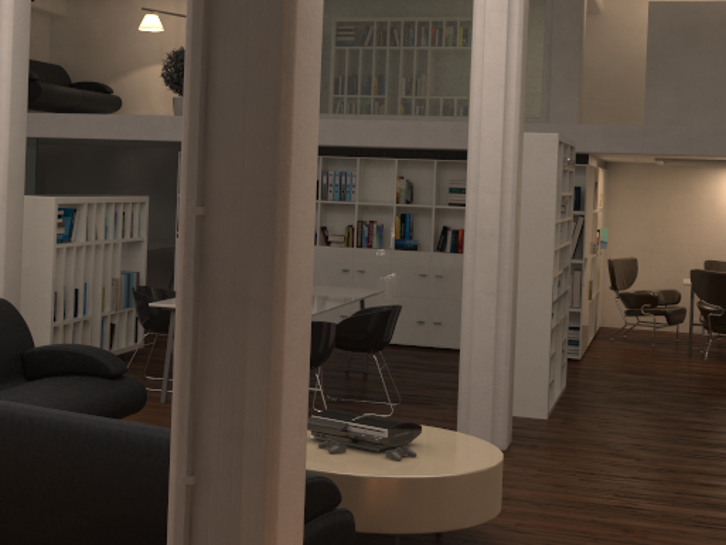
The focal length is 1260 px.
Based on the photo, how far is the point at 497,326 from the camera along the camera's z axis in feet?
34.7

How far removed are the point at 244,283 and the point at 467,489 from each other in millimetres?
3273

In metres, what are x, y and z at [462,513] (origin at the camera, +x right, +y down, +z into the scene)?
(0.55, 1.35, 7.25)

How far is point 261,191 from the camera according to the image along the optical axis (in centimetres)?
434

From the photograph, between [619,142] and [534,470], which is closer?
[534,470]

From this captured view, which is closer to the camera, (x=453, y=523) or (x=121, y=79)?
(x=453, y=523)

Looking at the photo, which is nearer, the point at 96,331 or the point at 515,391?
the point at 515,391

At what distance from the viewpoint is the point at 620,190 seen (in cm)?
2039

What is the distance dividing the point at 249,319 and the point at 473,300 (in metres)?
6.37

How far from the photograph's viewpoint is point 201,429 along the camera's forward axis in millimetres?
4445

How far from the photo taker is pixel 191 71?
4375mm

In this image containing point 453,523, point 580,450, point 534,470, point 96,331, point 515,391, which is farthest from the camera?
point 96,331

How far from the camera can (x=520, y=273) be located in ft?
39.9

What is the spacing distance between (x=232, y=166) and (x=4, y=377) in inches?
226

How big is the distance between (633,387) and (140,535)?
32.9 ft

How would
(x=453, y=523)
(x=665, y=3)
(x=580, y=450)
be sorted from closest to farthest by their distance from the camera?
(x=453, y=523) < (x=580, y=450) < (x=665, y=3)

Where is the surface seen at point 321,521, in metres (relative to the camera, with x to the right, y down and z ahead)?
(-0.20, 1.17, 6.02)

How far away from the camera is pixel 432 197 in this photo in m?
17.0

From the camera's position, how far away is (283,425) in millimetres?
4439

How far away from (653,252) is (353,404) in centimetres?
929

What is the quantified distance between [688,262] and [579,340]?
174 inches

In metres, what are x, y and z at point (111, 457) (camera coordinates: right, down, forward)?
(-1.05, 0.77, 5.21)

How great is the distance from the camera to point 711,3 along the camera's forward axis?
655 inches
